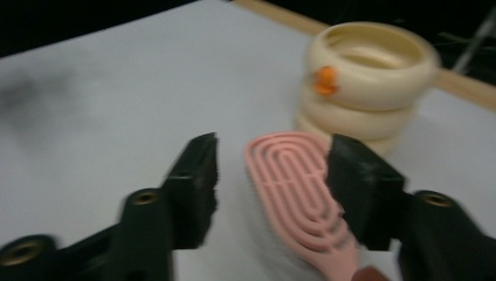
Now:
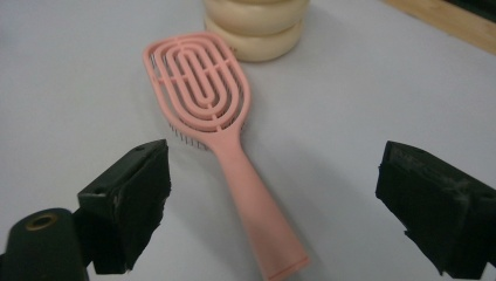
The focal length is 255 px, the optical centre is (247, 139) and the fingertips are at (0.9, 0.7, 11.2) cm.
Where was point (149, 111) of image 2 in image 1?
[242, 214]
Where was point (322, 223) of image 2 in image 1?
out of view
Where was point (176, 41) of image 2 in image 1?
[273, 140]
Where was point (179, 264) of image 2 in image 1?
out of view
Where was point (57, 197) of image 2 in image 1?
out of view
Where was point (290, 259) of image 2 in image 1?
out of view
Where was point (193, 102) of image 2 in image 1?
[302, 213]
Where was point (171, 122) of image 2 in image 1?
[280, 237]
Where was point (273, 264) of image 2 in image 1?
out of view
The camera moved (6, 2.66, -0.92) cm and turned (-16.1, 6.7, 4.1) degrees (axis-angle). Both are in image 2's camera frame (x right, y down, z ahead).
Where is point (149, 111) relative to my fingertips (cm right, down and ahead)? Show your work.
Match in image 1: (242, 214)
Lens distortion: small
Corrected for the turn = (242, 214) rotated by (16.1, -6.7, -4.1) degrees = (215, 142)
Disparity in x = 215 − 149 = 66 px
Pixels from centre = 215 − 247 = -32 px
Depth = (focal length × move right − pixels from centre × move ahead) ÷ disparity = (255 × 6 − (-32) × (-0.92)) ÷ 66 = (1530 − 29.44) ÷ 66 = 1500.56 ÷ 66 = 22.7 cm
Right of the camera = (x − centre x) × depth ÷ focal length = (149 − 247) × 22.7 ÷ 255 = -8.7 cm
Down from the camera = (y − centre y) × depth ÷ focal length = (111 − 139) × 22.7 ÷ 255 = -2.5 cm
From the fingertips = (right, down, depth) − fingertips = (-8.7, -2.5, 22.7) − (0.9, 0.7, 11.2) = (-9.6, -3.2, 11.5) cm
Between the fingers? no
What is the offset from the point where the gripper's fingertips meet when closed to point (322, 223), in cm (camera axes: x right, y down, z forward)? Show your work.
Match in image 1: out of view, so can't triangulate
Depth by eye ≈ 19.0 cm
Right of the camera = (x − centre x) × depth ÷ focal length = (322 − 247) × 19.0 ÷ 255 = 5.6 cm
Down from the camera = (y − centre y) × depth ÷ focal length = (223 − 139) × 19.0 ÷ 255 = 6.3 cm
From the fingertips = (right, down, depth) − fingertips = (5.6, 6.3, 19.0) − (0.9, 0.7, 11.2) = (4.7, 5.6, 7.8) cm
Between the fingers? no
